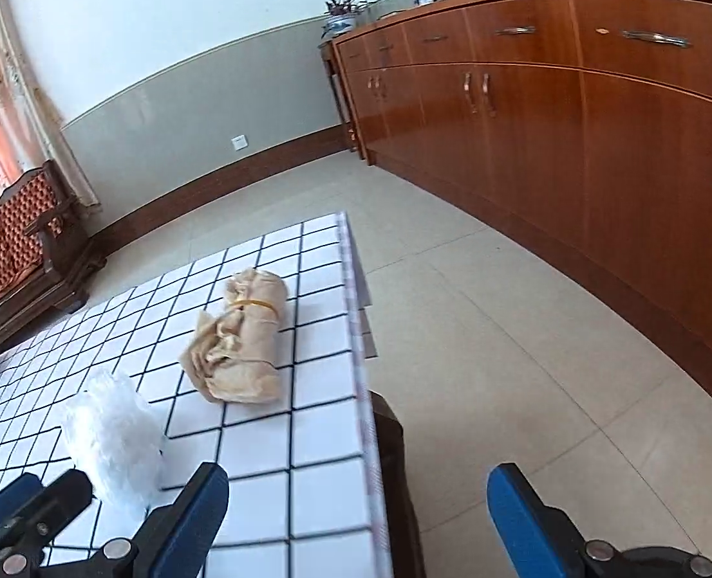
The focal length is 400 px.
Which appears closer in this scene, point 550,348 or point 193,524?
point 193,524

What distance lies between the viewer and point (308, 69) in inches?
88.40

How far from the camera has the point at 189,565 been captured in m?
0.069

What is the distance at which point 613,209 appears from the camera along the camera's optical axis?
2.310 ft

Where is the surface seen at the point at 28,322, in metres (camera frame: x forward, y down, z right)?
(1.658, 0.082, -1.836)

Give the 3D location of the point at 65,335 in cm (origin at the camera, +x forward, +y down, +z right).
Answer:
(42.1, 4.2, -38.6)

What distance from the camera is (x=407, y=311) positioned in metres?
1.003

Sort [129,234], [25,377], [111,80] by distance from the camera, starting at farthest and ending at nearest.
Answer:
[129,234]
[111,80]
[25,377]

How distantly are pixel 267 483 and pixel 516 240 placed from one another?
1134mm

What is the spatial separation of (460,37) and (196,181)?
1.948 meters

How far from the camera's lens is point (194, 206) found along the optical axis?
8.003ft

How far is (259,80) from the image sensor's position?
2.191m

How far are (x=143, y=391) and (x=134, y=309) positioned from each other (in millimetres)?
168

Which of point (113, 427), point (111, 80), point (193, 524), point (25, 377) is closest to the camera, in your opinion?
point (193, 524)

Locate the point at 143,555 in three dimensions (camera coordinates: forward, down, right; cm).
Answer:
(6.0, 5.3, -4.5)

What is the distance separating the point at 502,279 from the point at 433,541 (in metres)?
0.709

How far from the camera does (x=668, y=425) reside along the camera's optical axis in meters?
0.539

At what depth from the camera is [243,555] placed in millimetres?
142

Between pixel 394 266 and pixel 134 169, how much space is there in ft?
6.448

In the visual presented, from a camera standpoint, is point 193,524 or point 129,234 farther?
point 129,234

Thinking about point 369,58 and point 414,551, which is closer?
point 414,551

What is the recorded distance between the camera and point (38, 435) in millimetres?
262

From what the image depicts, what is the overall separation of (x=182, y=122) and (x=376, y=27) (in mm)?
1423
